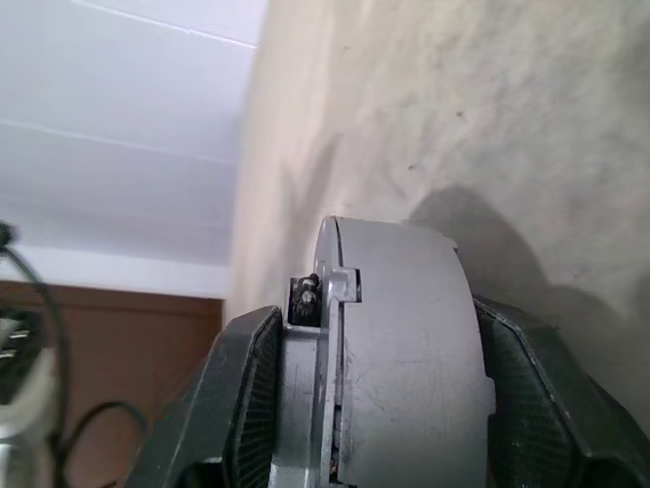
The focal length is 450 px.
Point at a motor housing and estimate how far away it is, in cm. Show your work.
Pixel: (399, 376)
Opposite edges: (282, 378), (494, 396)
Apparent span = sqrt((494 - 282)**2 + (396 - 378)**2) = 213 px
Physical span ~ 3.8 cm
Distance from the camera = focal length * physical span / apparent span = 450 * 3.8 / 213 = 8.0 cm
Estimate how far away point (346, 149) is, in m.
0.23
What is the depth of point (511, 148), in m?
0.10
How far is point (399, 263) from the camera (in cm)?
9.1
